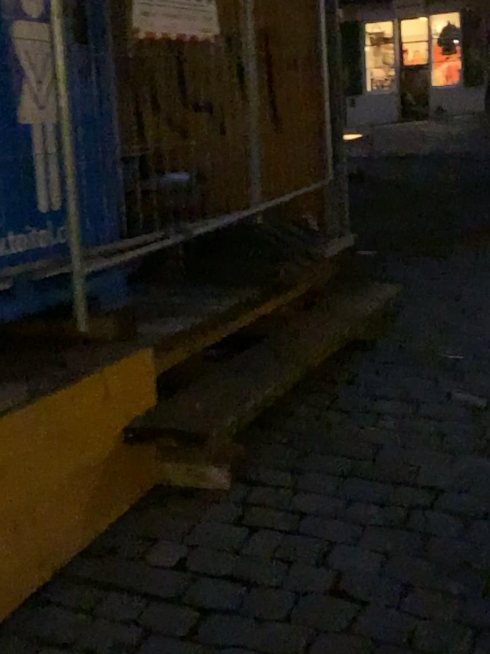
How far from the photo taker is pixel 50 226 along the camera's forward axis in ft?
9.16

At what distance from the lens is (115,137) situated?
2.99 m

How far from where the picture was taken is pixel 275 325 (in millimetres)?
3899

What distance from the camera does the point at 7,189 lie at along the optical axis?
103 inches

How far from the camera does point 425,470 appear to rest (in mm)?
3080

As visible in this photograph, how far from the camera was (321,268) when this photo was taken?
4.37 m

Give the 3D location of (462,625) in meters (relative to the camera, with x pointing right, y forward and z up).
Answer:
(0.49, 2.32, -0.67)

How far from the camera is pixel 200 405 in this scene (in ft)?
9.91

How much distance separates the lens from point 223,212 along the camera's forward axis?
3712 millimetres

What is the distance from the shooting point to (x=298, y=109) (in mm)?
4467

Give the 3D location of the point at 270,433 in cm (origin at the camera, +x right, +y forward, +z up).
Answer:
(8, 323, -34)

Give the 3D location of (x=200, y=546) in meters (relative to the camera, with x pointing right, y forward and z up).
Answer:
(-0.12, 2.71, -0.58)
